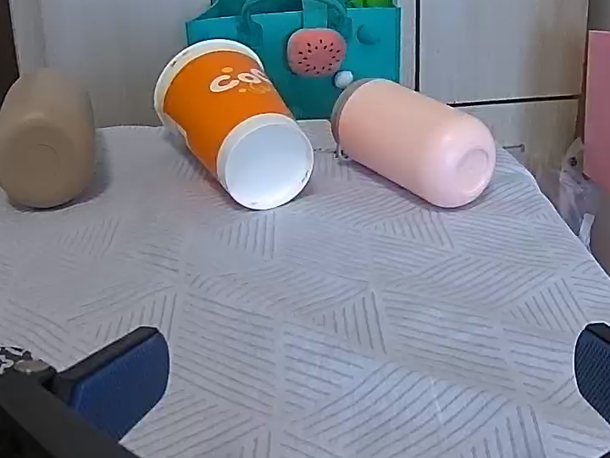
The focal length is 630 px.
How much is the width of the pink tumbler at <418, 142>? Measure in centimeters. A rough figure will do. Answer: About 6 centimeters, judging by the image.
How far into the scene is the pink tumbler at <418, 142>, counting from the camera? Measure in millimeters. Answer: The pink tumbler at <418, 142> sits about 378 millimeters away.
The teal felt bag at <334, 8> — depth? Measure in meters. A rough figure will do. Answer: 0.82 meters.
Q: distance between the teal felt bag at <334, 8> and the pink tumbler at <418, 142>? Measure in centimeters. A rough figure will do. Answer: The distance is about 50 centimeters.
